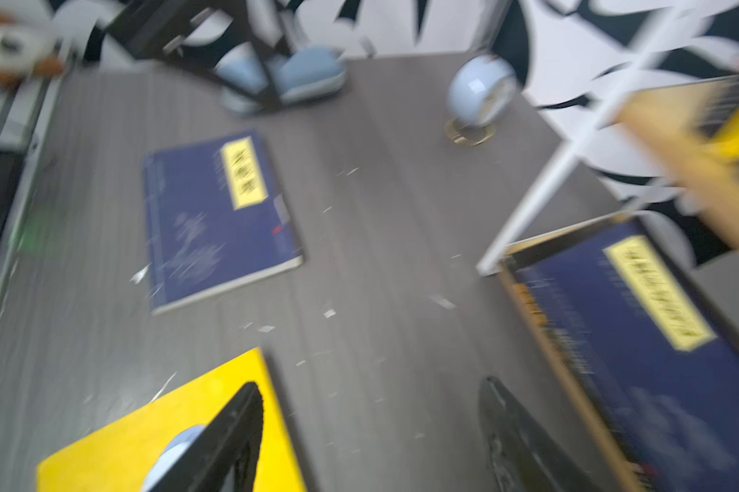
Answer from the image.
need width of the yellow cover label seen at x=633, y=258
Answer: Maybe 38 millimeters.
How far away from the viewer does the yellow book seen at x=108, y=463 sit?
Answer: 211 millimeters from the camera.
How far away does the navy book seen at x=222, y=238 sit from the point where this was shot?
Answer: The camera is 320 millimeters from the navy book seen at x=222, y=238.
